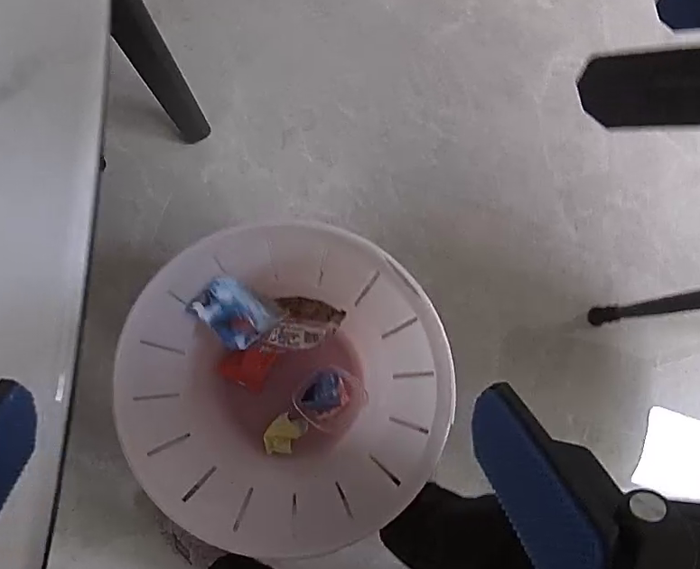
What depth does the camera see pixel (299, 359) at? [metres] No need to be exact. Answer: 0.60
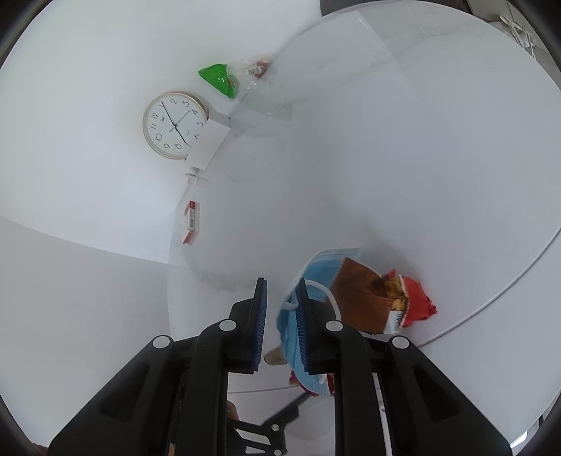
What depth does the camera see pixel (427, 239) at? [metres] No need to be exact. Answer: 0.17
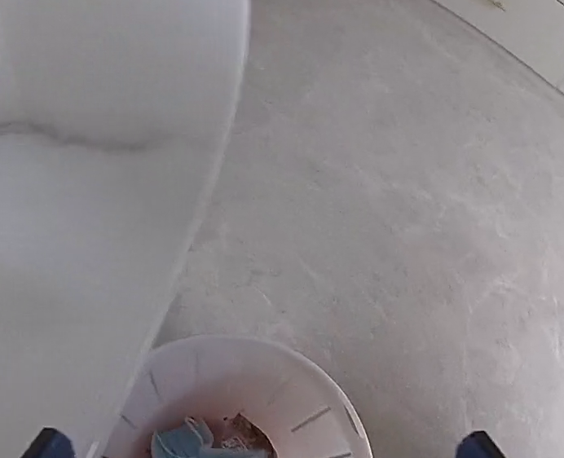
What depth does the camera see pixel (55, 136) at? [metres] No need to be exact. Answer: 0.22
